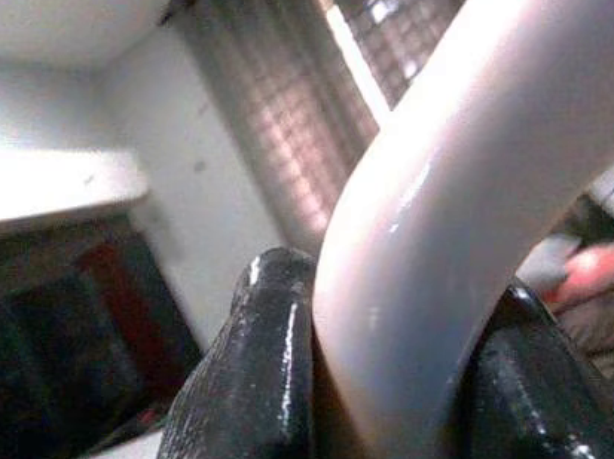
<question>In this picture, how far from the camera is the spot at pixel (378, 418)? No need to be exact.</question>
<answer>7 cm</answer>
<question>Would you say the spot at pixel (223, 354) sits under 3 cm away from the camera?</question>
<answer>nope</answer>
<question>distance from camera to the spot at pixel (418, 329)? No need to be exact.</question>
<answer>6 cm</answer>
